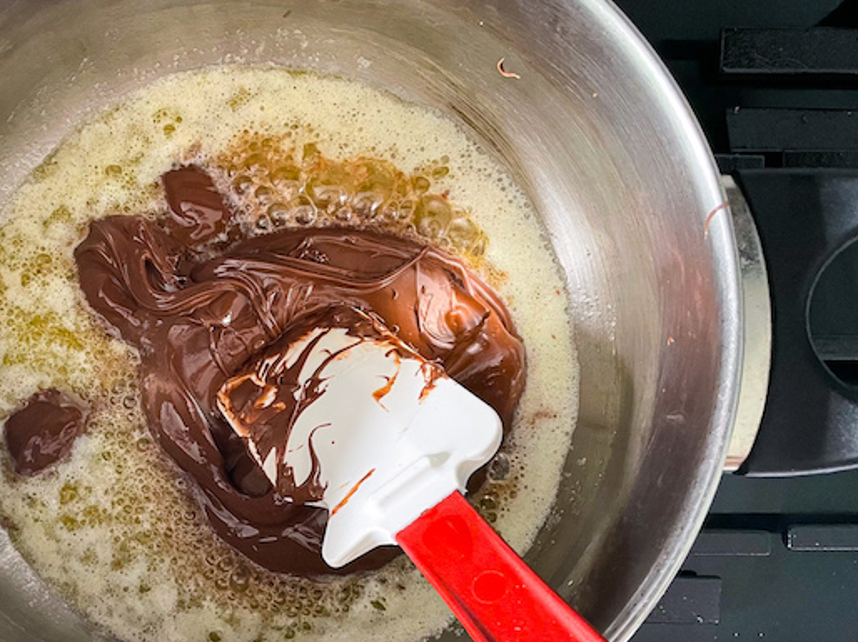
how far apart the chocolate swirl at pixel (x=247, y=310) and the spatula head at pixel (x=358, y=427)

2.8 inches

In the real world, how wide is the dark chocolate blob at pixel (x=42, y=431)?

0.9 inches

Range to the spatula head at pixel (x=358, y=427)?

16.2 inches

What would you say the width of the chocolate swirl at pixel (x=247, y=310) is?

4.7 inches

